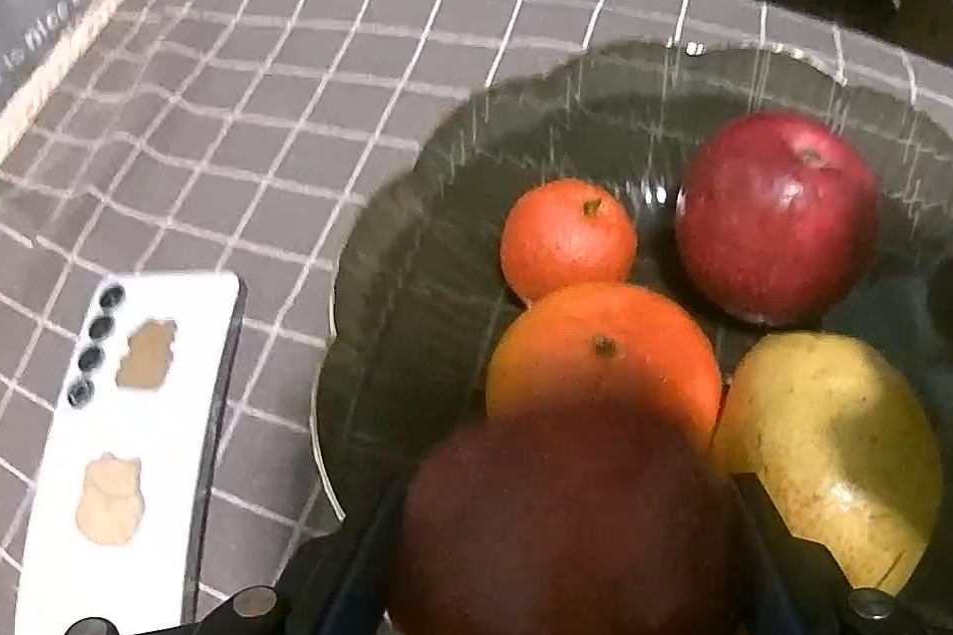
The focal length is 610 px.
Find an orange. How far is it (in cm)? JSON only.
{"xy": [566, 232], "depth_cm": 18.6}
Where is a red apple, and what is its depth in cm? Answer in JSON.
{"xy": [777, 200], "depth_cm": 17.0}
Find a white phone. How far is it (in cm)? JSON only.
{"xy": [124, 471], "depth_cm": 16.7}
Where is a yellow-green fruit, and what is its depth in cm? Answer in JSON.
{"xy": [832, 431], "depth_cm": 12.8}
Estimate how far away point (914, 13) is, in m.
0.494
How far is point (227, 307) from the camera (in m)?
0.207
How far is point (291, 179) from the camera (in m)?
0.244
